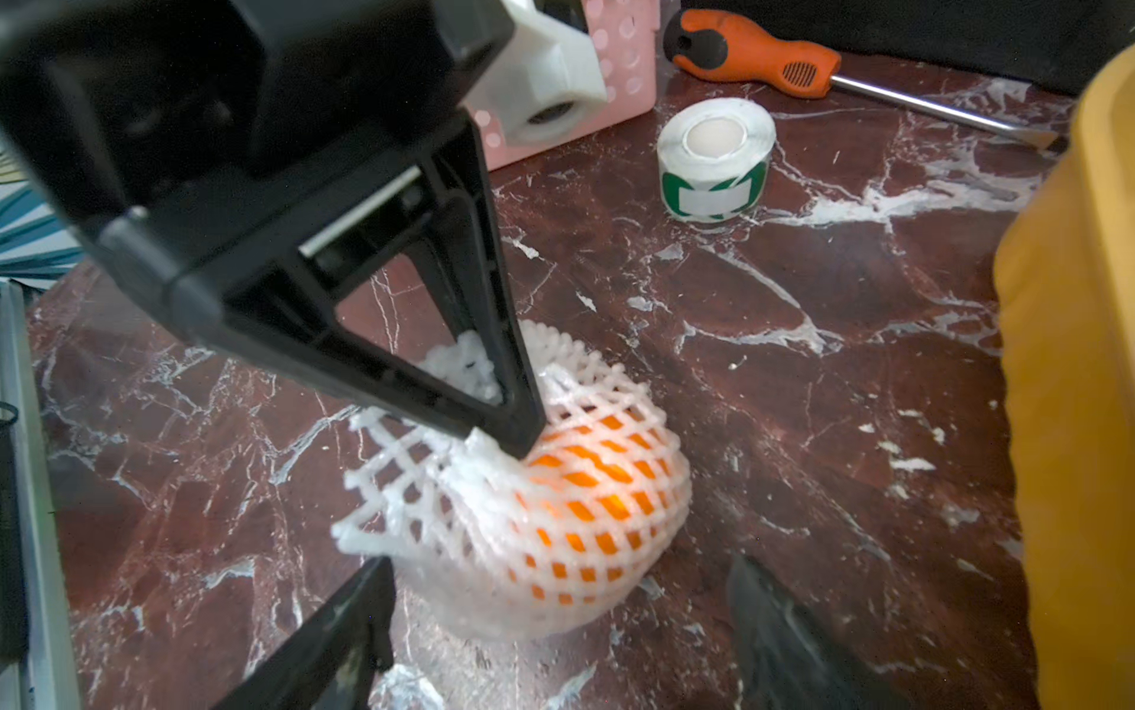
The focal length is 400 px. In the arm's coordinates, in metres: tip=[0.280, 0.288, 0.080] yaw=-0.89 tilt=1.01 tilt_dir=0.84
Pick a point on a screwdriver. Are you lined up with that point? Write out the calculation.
Screwdriver: at (715, 42)
Going straight down, the gripper lands at: (570, 579)
Error right in the picture ≈ 0.083 m
Error up in the picture ≈ 0.253 m
Picture right, in the arm's axes = (cos(yaw), sin(yaw)) = (cos(-0.89), sin(-0.89)) = (0.629, -0.777)
Picture up, in the arm's axes = (-sin(yaw), cos(yaw)) = (0.777, 0.629)
Move = error right · picture right + error up · picture up = 0.083 · (0.629, -0.777) + 0.253 · (0.777, 0.629) = (0.249, 0.095) m
Target = tip + move = (0.280, 0.288) + (0.249, 0.095) = (0.529, 0.383) m
Distance to move = √(0.249² + 0.095²) = 0.267 m
Lined up (within 0.02 m)? 0.267 ≥ 0.02, so no
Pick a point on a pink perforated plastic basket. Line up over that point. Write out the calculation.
Pink perforated plastic basket: at (620, 33)
Going straight down, the gripper lands at: (570, 579)
Error right in the picture ≈ 0.030 m
Error up in the picture ≈ 0.234 m
Picture right, in the arm's axes = (cos(yaw), sin(yaw)) = (cos(-0.89), sin(-0.89)) = (0.629, -0.777)
Picture up, in the arm's axes = (-sin(yaw), cos(yaw)) = (0.777, 0.629)
Move = error right · picture right + error up · picture up = 0.030 · (0.629, -0.777) + 0.234 · (0.777, 0.629) = (0.201, 0.124) m
Target = tip + move = (0.280, 0.288) + (0.201, 0.124) = (0.481, 0.412) m
Distance to move = √(0.201² + 0.124²) = 0.236 m
Lined up before the move (within 0.02 m)? 0.236 ≥ 0.02, so no
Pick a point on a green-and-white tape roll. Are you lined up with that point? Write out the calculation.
Green-and-white tape roll: at (715, 141)
Going straight down, the gripper lands at: (570, 579)
Error right in the picture ≈ 0.069 m
Error up in the picture ≈ 0.178 m
Picture right, in the arm's axes = (cos(yaw), sin(yaw)) = (cos(-0.89), sin(-0.89)) = (0.629, -0.777)
Picture up, in the arm's axes = (-sin(yaw), cos(yaw)) = (0.777, 0.629)
Move = error right · picture right + error up · picture up = 0.069 · (0.629, -0.777) + 0.178 · (0.777, 0.629) = (0.182, 0.058) m
Target = tip + move = (0.280, 0.288) + (0.182, 0.058) = (0.462, 0.346) m
Distance to move = √(0.182² + 0.058²) = 0.191 m
Lined up (within 0.02 m)? 0.191 ≥ 0.02, so no
